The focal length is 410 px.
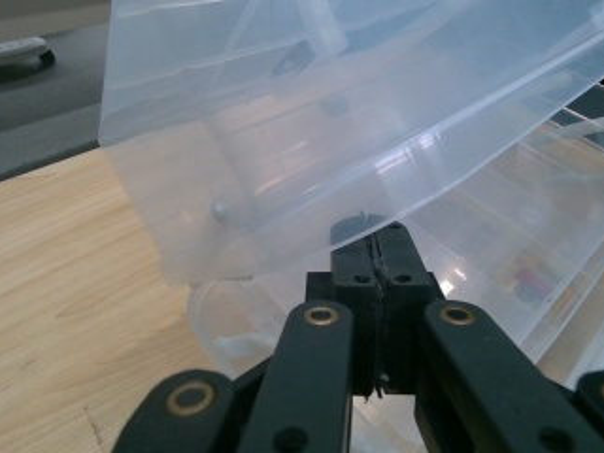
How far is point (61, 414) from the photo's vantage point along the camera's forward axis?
279 millimetres

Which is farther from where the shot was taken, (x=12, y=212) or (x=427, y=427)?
(x=12, y=212)

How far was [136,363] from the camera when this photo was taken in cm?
30.5

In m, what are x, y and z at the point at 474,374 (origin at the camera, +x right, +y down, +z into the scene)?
(0.025, 0.021, 0.057)

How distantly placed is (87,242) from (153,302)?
93mm

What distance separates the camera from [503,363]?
59mm

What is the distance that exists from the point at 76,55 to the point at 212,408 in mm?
2055

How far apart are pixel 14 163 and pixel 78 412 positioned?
50.67 inches

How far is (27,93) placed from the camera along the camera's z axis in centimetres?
153.5

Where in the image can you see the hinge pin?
(219,208)

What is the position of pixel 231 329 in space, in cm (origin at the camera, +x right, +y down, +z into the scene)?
(-5.5, 8.1, 32.7)

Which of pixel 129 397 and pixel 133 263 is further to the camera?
pixel 133 263

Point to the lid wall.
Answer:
[282,189]

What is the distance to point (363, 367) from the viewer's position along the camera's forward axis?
8.2 centimetres

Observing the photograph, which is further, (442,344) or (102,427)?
(102,427)

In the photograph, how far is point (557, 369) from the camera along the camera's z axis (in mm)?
320

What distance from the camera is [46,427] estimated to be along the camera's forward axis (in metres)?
0.273

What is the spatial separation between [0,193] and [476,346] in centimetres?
47.3

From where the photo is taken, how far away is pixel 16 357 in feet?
0.991
